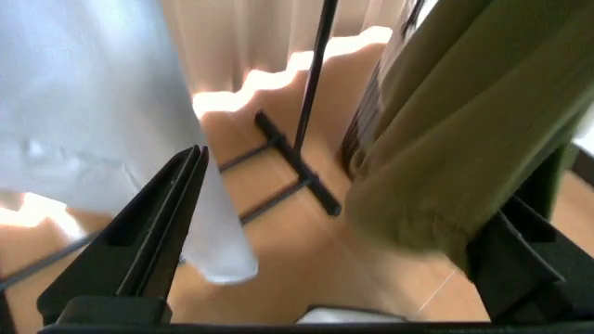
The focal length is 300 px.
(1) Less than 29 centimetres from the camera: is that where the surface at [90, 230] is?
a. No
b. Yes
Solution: a
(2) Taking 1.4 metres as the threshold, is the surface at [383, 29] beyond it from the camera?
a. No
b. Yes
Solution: a
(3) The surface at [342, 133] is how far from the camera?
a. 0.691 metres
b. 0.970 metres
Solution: b
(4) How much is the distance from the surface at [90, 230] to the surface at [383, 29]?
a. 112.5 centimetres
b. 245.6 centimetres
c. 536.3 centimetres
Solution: a
